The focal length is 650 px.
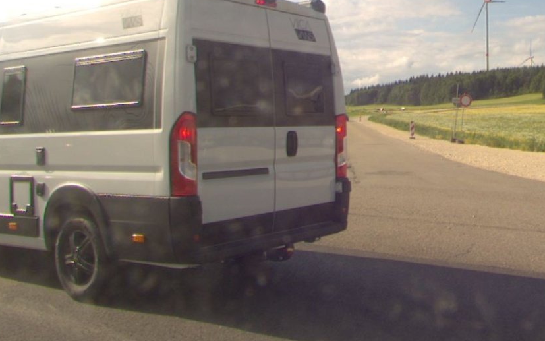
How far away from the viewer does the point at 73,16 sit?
603 centimetres

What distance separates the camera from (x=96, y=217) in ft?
18.9

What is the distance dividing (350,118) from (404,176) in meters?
11.4

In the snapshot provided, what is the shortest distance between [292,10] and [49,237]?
2820mm

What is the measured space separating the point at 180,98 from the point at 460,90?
119ft

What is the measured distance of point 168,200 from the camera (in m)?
5.11

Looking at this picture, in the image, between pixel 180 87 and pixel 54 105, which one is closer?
pixel 180 87

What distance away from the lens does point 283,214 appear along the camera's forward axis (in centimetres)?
569

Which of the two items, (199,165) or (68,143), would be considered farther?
(68,143)

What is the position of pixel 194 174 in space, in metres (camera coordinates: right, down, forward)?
(-0.54, 0.02, 4.98)

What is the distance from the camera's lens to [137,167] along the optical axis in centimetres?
530

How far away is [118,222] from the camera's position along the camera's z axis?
5.47 metres

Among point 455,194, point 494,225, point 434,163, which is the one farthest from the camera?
point 434,163

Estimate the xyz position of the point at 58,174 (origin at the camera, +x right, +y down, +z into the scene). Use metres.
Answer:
(-1.76, 0.02, 6.06)

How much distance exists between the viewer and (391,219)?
9.76 meters

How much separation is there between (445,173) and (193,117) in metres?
14.3

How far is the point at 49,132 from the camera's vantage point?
614cm

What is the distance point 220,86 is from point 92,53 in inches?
56.2

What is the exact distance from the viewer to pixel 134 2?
5.45 m

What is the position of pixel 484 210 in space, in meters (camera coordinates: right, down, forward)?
(3.49, 0.68, 10.36)

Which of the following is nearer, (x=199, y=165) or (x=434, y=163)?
(x=199, y=165)

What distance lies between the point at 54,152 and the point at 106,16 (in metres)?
1.21

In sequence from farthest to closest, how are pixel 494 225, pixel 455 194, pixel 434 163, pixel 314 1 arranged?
pixel 434 163
pixel 455 194
pixel 494 225
pixel 314 1
